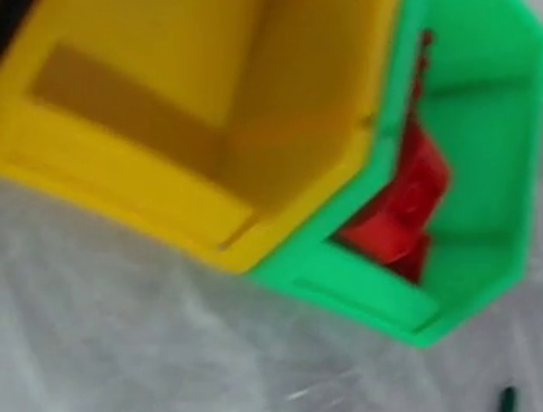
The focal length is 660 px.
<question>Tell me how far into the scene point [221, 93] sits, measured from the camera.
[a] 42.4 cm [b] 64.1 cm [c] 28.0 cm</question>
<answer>[c]</answer>
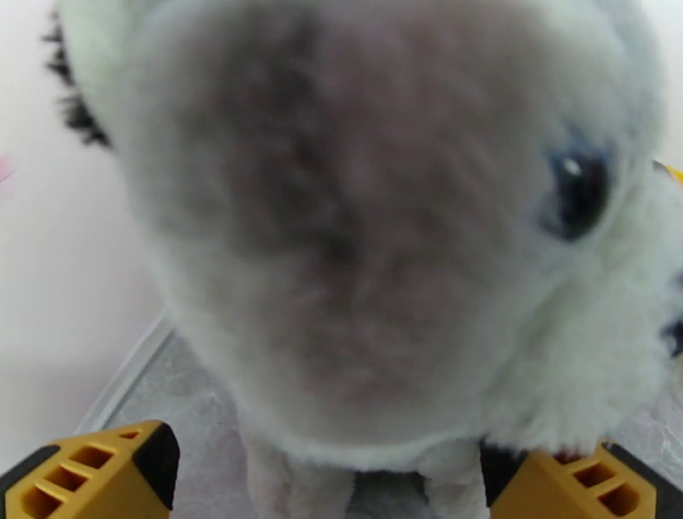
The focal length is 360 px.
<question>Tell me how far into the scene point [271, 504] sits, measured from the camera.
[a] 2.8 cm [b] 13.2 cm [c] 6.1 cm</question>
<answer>[b]</answer>
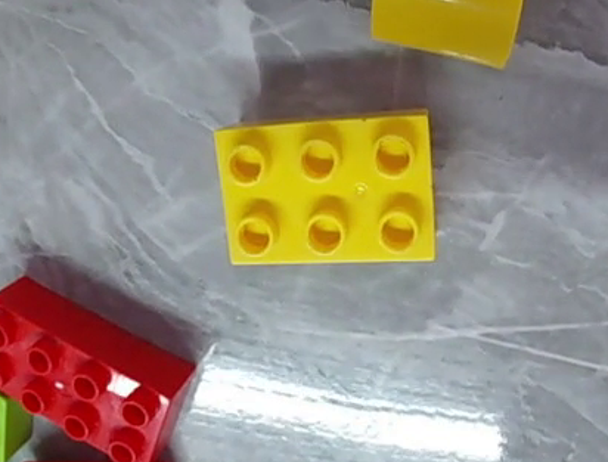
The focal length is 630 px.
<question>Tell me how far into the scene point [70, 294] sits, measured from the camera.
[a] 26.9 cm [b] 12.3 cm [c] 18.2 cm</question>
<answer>[c]</answer>
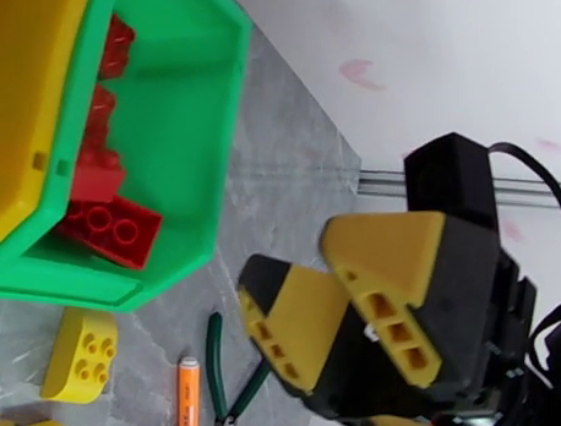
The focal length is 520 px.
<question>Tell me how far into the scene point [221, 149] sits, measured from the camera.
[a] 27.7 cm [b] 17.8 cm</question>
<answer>[a]</answer>
